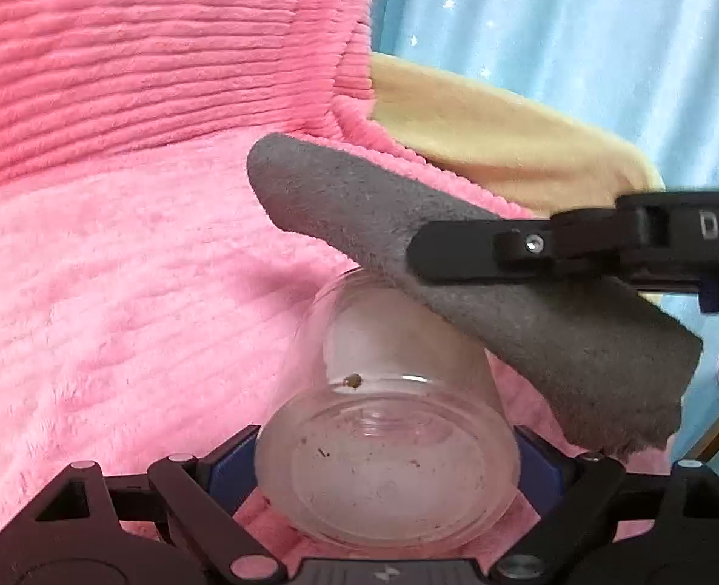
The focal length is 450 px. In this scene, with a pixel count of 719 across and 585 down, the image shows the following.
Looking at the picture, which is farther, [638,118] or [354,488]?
[638,118]

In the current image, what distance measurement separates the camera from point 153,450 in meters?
0.167

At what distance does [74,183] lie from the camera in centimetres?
34.7

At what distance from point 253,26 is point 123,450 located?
1.705ft

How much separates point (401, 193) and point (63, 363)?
0.583 feet

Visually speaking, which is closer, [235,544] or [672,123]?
[235,544]

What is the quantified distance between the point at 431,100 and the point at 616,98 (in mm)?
319

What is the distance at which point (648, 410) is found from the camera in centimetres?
13.1

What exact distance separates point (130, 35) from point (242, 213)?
8.92 inches

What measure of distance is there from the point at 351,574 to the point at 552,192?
2.040 ft

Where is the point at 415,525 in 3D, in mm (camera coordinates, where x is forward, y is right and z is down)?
(116, 15, 66)

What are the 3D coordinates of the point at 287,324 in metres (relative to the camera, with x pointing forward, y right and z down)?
(0.265, -0.043, 0.018)

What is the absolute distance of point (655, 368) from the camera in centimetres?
13.1

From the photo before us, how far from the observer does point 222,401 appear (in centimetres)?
20.2

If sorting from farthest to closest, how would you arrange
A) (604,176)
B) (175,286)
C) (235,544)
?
(604,176) > (175,286) > (235,544)

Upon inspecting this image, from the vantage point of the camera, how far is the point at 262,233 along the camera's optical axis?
0.351 metres

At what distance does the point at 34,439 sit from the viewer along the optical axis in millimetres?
149

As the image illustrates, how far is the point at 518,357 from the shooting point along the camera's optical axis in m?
0.147

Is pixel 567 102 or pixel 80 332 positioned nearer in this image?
pixel 80 332

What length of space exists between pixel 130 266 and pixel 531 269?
0.244m

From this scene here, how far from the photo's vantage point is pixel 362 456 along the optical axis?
0.373 ft

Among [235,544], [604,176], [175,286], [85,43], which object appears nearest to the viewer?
[235,544]

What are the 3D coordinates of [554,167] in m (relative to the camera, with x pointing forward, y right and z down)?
(0.563, 0.262, -0.176)
